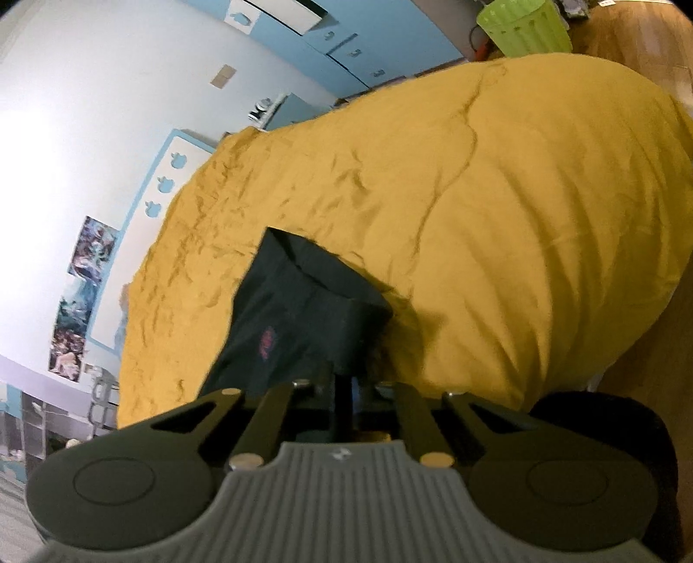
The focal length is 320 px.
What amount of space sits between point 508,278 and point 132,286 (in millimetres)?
1876

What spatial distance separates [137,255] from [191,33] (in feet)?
4.964

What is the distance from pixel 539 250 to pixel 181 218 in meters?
1.564

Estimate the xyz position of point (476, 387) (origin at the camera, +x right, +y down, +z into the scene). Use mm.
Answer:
(53, 39, 117)

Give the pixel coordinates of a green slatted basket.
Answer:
[524, 26]

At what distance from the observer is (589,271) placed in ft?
0.368

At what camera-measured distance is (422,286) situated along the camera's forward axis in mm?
160

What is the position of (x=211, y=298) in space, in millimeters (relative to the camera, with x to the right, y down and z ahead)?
(-263, 17, 601)

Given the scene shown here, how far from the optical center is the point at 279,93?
1.848m

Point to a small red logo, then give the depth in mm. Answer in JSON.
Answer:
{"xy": [267, 341], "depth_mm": 272}

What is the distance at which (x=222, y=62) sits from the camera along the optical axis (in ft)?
5.215

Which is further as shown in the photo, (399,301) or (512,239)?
(399,301)

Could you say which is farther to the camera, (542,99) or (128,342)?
(128,342)

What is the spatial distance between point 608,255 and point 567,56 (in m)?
0.184

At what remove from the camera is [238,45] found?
1584 millimetres

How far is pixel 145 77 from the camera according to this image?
1394mm

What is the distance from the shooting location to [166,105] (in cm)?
154.0

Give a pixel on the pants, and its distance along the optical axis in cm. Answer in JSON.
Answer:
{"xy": [302, 312], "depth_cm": 25.4}

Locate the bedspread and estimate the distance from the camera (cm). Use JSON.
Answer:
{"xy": [519, 216], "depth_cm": 12.5}

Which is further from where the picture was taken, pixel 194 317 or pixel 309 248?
pixel 194 317

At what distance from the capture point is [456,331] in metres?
0.129
